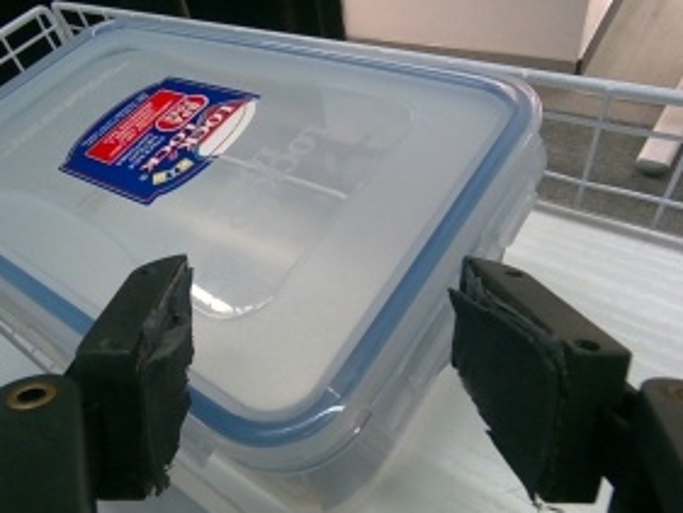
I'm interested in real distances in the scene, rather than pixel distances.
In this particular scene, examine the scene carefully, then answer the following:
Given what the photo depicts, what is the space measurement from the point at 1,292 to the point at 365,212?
133 mm

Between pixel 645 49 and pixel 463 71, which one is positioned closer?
pixel 463 71

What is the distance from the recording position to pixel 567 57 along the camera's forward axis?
65.06 inches

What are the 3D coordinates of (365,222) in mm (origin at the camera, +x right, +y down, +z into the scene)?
(7, -11, 174)

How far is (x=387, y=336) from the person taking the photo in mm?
126

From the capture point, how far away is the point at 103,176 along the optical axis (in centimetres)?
21.6

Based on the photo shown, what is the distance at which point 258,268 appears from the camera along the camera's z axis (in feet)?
0.552

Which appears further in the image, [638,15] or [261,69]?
[638,15]

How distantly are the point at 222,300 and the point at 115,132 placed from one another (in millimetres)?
122

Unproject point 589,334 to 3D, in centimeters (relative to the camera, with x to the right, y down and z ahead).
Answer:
(3.3, 1.1, 7.6)

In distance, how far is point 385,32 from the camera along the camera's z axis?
1.882 m

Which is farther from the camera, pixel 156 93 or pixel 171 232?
pixel 156 93

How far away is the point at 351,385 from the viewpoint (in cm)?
11.4

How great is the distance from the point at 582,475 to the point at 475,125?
14.2cm

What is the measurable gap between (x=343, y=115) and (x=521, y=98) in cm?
6.4

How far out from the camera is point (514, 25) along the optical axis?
5.444 ft

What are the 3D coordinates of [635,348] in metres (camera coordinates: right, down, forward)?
(0.200, 0.064, 0.386)

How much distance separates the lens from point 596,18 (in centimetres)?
168.7

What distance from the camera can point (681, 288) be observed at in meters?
0.414

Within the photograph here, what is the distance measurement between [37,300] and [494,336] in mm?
152

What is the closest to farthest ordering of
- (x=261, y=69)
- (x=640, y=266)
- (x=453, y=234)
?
(x=453, y=234), (x=261, y=69), (x=640, y=266)

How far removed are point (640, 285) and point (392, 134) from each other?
30.5cm

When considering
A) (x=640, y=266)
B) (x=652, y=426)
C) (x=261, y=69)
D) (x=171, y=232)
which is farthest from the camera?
(x=640, y=266)
